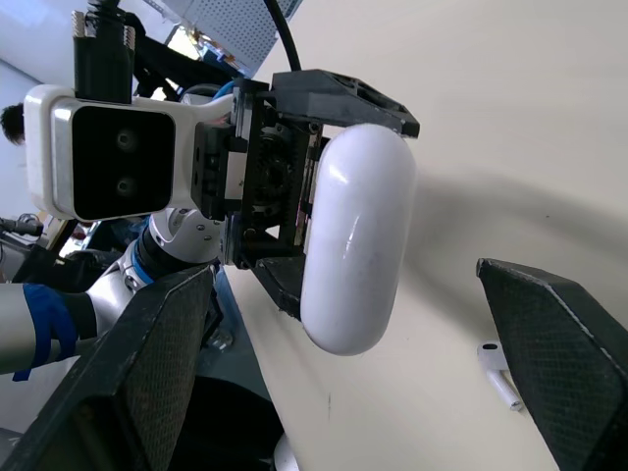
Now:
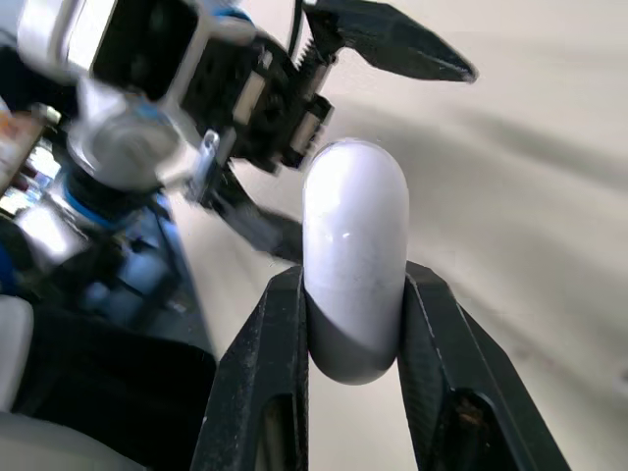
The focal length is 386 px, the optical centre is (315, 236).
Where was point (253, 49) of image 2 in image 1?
moved
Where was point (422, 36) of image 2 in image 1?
moved
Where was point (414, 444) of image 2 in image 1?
on the gripper
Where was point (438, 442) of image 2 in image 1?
on the gripper
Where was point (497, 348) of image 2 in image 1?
on the gripper
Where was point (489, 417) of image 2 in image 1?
on the gripper
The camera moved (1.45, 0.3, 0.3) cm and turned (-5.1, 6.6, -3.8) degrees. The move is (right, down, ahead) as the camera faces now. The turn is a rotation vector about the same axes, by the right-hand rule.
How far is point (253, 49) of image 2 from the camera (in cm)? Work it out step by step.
Match in image 1: it moved, so can't triangulate
Estimated depth ~ 15.2 cm
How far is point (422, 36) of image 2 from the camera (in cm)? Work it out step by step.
Match in image 1: it moved, so can't triangulate
Estimated depth ~ 11.7 cm
